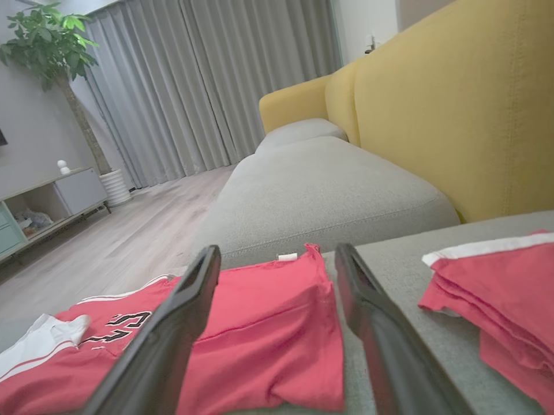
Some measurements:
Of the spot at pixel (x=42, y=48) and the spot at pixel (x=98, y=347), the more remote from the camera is the spot at pixel (x=42, y=48).
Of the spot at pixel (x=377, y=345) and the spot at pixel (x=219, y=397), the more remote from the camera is the spot at pixel (x=219, y=397).
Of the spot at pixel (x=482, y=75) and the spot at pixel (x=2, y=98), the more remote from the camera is the spot at pixel (x=2, y=98).
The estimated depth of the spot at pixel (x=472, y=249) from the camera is 23.8 centimeters.
